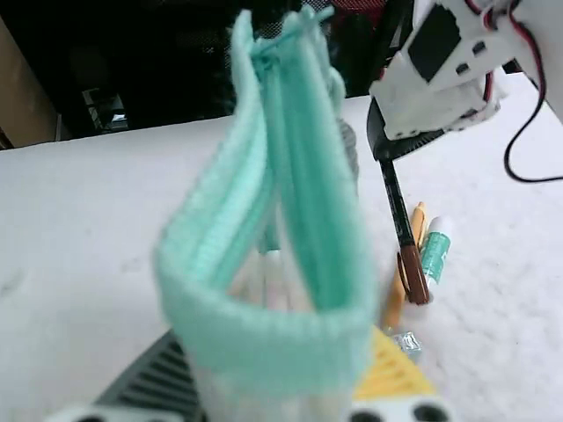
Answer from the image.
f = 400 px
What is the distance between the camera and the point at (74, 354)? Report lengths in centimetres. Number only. 26.9
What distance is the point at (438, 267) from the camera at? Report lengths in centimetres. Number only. 29.9
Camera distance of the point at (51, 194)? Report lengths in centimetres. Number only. 39.1
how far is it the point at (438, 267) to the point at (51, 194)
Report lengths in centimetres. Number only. 36.0
